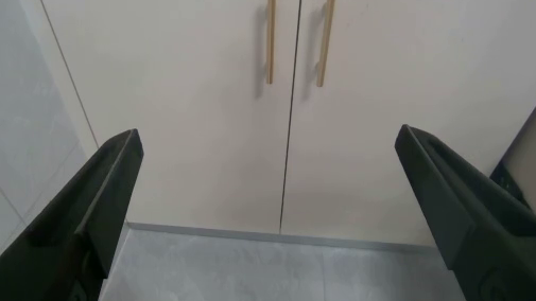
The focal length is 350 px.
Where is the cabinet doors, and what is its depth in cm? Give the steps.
Position in the image: (352, 108)
Opposite edges: (295, 86), (534, 107)
Size in pixels = sqrt((534 - 295)^2 + (107 - 86)^2) = 240 px
Real size: about 39.3 cm
Distance from the camera = focal length * real size / size in pixels = 350 * 39.3 / 240 = 57.3 cm
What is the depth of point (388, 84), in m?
0.554
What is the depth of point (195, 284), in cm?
88.0
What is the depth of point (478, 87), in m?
0.541
